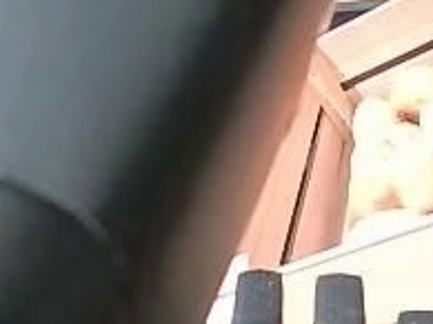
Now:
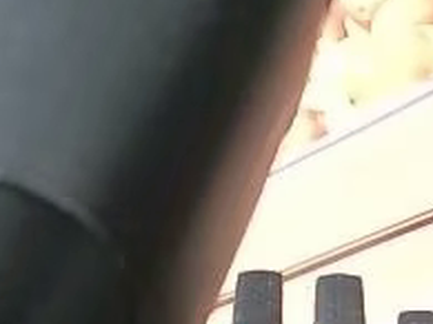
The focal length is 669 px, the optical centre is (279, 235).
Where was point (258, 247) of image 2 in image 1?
[429, 276]
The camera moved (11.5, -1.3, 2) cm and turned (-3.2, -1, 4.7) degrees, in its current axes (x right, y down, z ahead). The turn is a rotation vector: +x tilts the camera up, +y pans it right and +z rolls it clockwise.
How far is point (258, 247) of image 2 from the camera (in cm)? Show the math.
Match in image 1: (429, 276)
Lens distortion: small
Without the rotation = (429, 276) rotated by (3.2, 1, -4.7) degrees = (442, 226)
Parallax in x = 442 - 258 = 184 px
Pixels from centre = 442 - 279 = 163 px
Depth = (focal length · move right - pixels from centre · move ahead) / parallax = (669 · 11.5 - 163 · 2) / 184 = (7693.5 - 326) / 184 = 7367.5 / 184 = 40.0 cm
